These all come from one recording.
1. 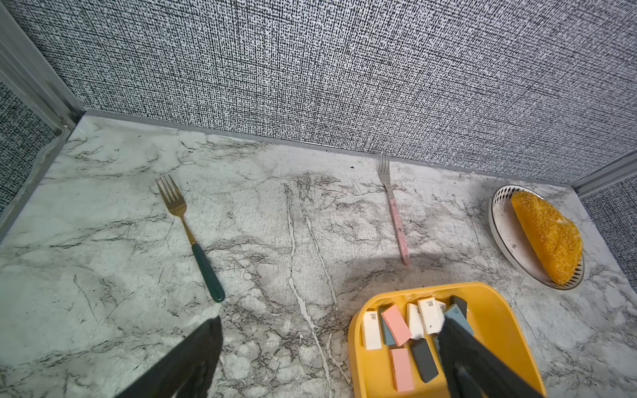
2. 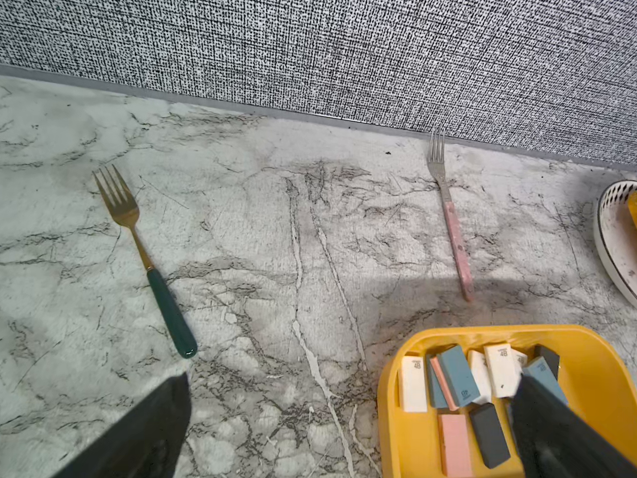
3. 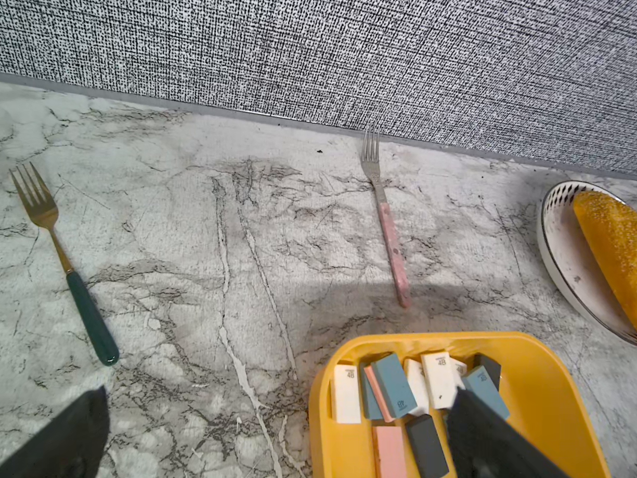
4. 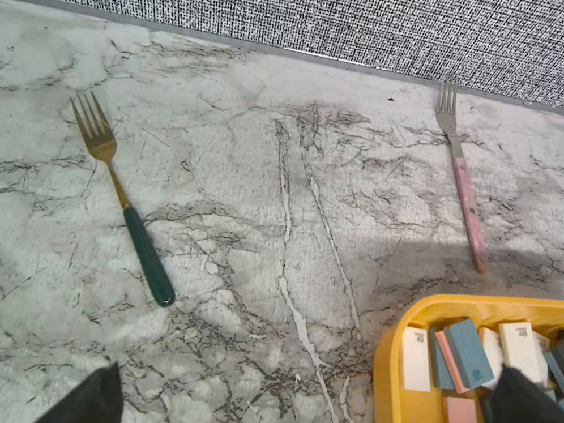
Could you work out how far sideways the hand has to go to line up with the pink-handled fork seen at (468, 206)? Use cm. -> 17.2 centimeters to the right or so.
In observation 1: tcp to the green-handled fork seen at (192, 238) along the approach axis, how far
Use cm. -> 19.4 centimeters along the approach axis.
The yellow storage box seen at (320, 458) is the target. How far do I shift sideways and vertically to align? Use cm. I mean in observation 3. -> You'd go 3.6 centimeters to the right and 17.6 centimeters down.
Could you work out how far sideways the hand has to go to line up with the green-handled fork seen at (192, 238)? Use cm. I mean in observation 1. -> Looks like 18.5 centimeters to the left.
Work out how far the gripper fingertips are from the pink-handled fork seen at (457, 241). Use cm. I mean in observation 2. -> Looks like 32.6 centimeters.
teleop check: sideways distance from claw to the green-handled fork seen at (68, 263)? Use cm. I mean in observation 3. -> 17.8 centimeters to the left or so.
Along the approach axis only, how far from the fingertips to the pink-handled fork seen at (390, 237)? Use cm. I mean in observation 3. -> That'd be 27.7 centimeters.
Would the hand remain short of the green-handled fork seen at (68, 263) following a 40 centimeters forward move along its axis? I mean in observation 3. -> no
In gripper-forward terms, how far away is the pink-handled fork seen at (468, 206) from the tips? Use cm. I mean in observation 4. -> It's 26.5 centimeters.
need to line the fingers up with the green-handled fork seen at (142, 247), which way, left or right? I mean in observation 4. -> Left, I think.
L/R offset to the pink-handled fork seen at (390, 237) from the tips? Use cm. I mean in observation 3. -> About 13.6 centimeters to the right, I think.
